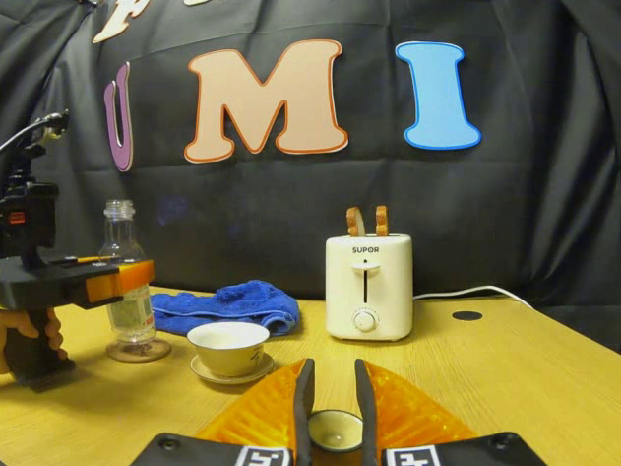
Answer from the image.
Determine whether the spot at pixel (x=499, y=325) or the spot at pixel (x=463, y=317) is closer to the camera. The spot at pixel (x=499, y=325).
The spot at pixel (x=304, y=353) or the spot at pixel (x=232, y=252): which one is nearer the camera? The spot at pixel (x=304, y=353).
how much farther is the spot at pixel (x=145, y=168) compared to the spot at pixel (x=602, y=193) 25.8 centimetres.
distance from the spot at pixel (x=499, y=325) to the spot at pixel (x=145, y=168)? 87.9 centimetres.
